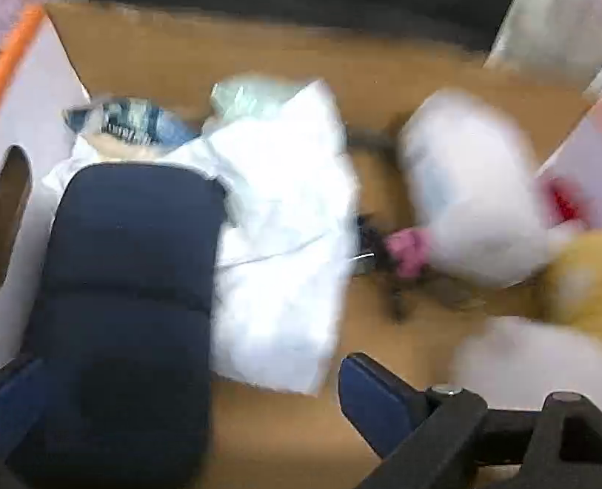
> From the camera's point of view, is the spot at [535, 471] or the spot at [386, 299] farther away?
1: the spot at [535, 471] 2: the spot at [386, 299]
2
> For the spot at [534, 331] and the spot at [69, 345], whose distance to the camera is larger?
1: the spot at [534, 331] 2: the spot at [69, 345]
1
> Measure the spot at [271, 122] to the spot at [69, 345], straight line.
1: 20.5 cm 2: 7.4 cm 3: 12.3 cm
3
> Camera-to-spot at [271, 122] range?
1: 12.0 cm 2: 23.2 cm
2
